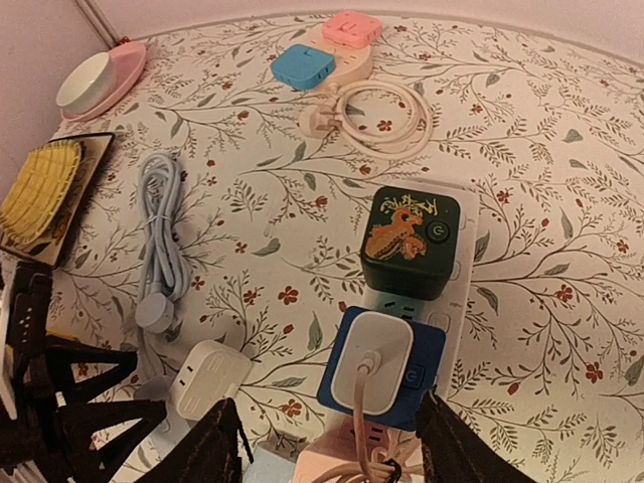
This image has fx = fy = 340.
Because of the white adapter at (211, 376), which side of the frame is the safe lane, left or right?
right
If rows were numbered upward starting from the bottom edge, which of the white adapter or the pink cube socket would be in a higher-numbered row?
the pink cube socket
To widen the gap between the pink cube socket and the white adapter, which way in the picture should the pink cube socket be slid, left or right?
right
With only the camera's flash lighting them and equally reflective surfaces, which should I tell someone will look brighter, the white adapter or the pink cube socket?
the white adapter
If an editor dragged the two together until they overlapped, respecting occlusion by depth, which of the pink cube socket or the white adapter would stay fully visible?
the white adapter
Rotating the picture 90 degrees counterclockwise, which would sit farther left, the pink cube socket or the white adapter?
the pink cube socket
